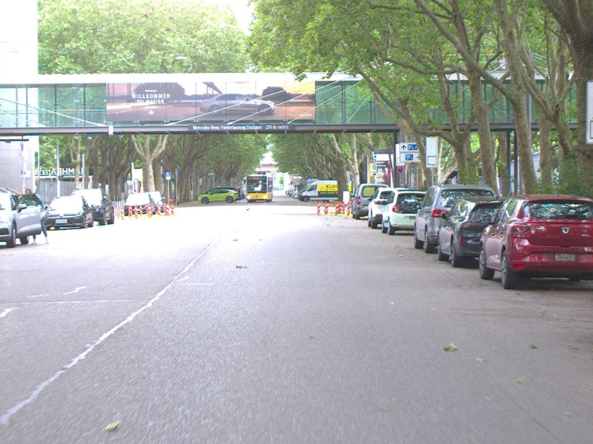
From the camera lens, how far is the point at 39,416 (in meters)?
10.6

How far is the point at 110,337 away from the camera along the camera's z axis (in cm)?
1608

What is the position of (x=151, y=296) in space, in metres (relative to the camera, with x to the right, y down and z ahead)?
(-2.06, 1.05, 22.19)

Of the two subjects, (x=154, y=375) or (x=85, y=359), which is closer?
(x=154, y=375)

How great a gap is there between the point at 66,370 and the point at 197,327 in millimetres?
4247

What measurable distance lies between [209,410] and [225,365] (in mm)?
2733

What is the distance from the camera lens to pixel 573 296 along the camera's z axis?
2331cm

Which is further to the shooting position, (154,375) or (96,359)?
(96,359)

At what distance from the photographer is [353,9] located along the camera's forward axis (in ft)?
164

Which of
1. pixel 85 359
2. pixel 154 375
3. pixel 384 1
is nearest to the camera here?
pixel 154 375

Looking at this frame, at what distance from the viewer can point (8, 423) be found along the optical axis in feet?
33.4

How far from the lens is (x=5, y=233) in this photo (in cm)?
4370

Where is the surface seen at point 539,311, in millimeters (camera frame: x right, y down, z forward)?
(3193, 1166, 20440)

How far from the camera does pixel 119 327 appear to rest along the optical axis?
17318mm

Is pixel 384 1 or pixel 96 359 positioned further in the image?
pixel 384 1

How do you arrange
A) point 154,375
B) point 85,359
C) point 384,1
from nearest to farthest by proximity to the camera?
point 154,375 < point 85,359 < point 384,1

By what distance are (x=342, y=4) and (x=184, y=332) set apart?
34.0 m

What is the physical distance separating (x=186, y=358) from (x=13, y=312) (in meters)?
6.09

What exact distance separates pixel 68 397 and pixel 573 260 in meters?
13.8

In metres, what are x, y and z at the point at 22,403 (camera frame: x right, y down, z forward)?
(-1.98, 1.30, 11.25)

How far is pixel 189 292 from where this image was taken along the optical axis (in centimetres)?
2307

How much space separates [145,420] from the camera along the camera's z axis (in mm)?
10318

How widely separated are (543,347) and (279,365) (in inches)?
123
